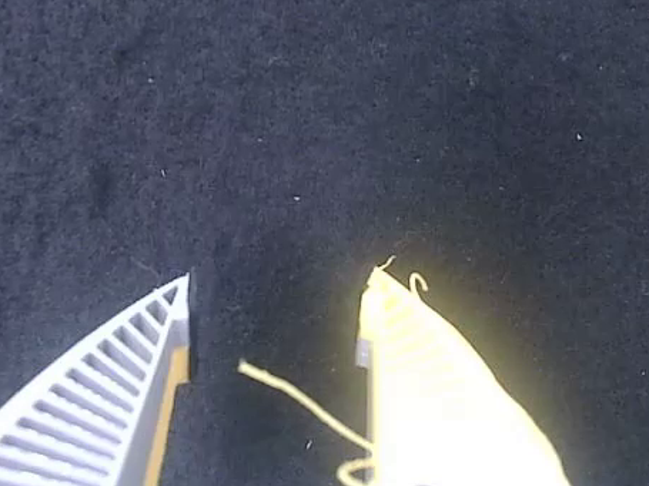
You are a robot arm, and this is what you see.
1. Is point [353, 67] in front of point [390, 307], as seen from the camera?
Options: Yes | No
No
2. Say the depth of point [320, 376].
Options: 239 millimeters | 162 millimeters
162 millimeters
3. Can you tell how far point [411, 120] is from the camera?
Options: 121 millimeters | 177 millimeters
177 millimeters
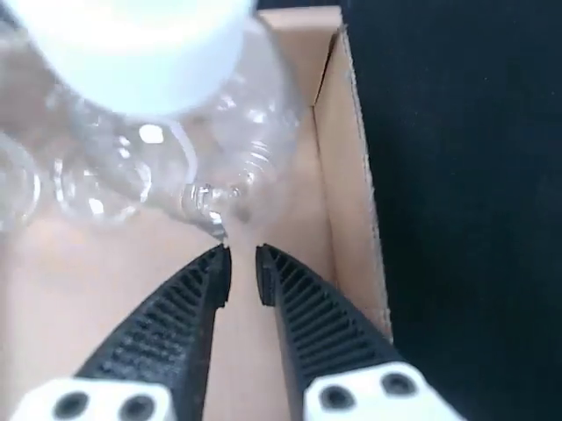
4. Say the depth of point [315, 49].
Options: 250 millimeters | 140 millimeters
140 millimeters
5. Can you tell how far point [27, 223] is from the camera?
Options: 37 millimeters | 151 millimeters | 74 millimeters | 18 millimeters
151 millimeters
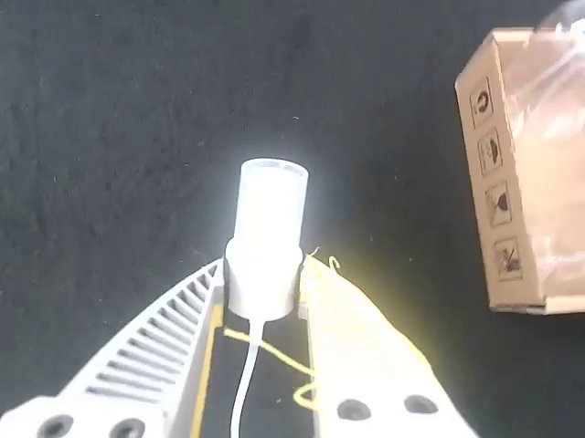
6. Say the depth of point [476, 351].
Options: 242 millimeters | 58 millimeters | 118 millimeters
242 millimeters
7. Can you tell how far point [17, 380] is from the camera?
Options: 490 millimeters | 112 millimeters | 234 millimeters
234 millimeters
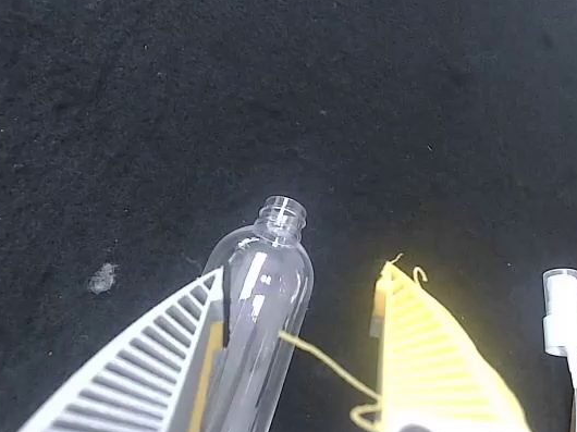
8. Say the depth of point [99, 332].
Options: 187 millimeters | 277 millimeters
187 millimeters
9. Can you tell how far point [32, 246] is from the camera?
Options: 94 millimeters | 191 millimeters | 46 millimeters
191 millimeters
